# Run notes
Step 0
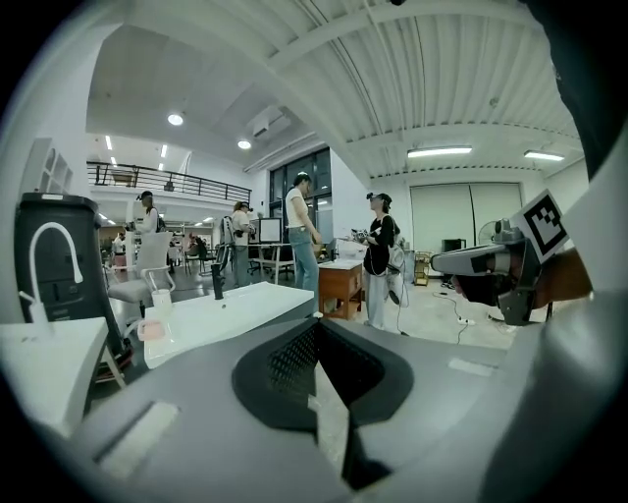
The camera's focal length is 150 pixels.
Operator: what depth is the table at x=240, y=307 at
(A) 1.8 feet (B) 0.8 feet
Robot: (A) 1.8 feet
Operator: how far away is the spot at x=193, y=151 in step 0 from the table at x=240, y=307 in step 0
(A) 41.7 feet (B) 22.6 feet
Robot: (B) 22.6 feet
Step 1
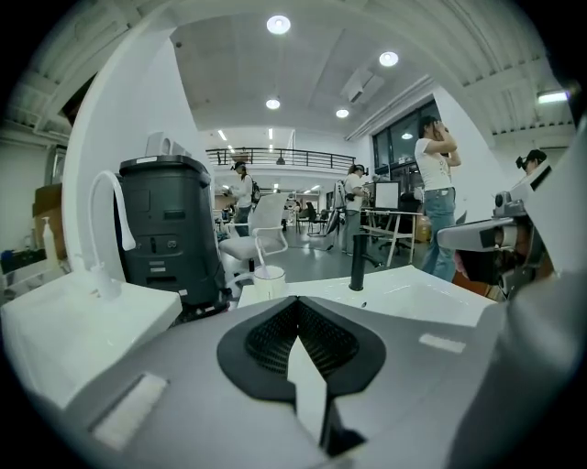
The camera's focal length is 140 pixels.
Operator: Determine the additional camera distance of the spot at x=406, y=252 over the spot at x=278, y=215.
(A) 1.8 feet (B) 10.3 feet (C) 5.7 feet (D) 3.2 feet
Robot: (D) 3.2 feet
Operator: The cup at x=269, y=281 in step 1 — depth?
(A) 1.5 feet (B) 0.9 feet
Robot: (B) 0.9 feet
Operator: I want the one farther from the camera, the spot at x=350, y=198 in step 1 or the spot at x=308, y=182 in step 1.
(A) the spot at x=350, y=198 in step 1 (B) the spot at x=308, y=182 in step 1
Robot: (B) the spot at x=308, y=182 in step 1
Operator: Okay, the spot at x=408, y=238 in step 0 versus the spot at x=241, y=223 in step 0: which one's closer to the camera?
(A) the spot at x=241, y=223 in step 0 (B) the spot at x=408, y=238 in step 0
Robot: (A) the spot at x=241, y=223 in step 0
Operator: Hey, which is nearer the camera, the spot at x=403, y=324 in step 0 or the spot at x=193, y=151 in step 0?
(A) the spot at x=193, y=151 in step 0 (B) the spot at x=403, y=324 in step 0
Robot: (B) the spot at x=403, y=324 in step 0
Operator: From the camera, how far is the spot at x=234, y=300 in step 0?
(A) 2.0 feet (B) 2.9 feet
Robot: (A) 2.0 feet
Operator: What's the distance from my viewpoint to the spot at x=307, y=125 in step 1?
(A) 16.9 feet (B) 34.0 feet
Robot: (A) 16.9 feet
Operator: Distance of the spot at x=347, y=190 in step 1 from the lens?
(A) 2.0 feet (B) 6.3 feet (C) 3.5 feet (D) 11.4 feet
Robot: (B) 6.3 feet
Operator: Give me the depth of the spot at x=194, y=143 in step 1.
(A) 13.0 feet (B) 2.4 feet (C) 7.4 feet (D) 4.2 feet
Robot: (C) 7.4 feet
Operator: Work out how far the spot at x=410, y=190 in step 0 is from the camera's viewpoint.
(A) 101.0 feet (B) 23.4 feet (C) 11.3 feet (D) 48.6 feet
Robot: (C) 11.3 feet
